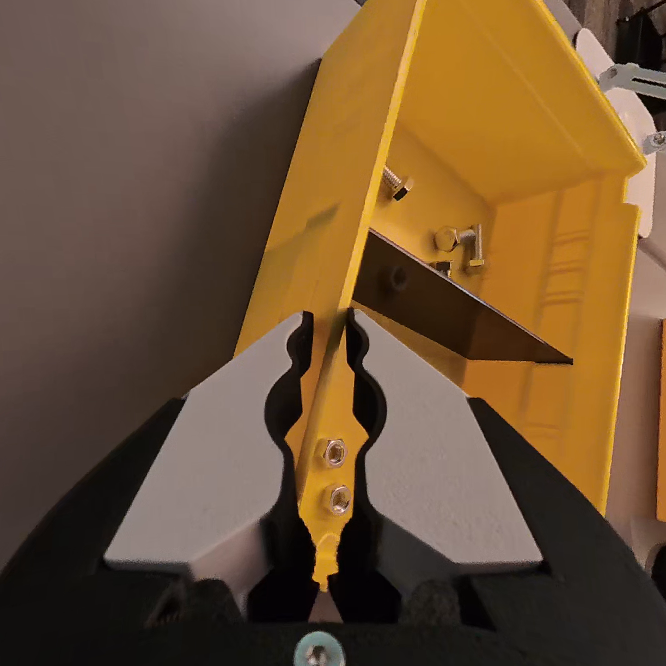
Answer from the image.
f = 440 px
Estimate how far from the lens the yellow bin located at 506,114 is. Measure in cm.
around 27.8 cm

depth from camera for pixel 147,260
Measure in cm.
around 20.3 cm

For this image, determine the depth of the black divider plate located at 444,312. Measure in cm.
around 24.9 cm

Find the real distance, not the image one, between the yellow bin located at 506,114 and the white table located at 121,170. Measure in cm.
around 22.5 cm

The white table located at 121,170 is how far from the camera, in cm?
around 19.9 cm

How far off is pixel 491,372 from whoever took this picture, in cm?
around 31.8 cm

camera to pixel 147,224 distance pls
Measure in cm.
around 20.4 cm

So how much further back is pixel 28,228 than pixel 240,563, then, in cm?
around 11.0 cm

